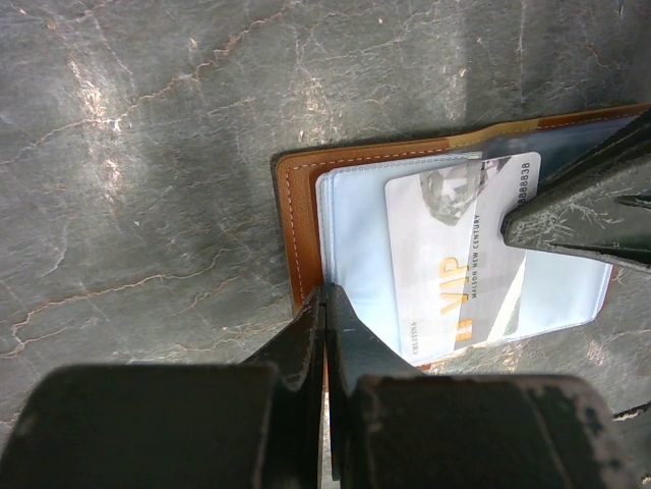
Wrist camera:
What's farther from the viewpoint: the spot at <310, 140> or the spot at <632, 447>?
the spot at <632, 447>
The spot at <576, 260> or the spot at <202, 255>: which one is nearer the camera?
the spot at <202, 255>
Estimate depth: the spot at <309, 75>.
4.7 inches
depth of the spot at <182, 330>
5.6 inches
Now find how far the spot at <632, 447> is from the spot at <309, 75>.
13.8 inches
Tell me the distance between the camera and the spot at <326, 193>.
5.2 inches
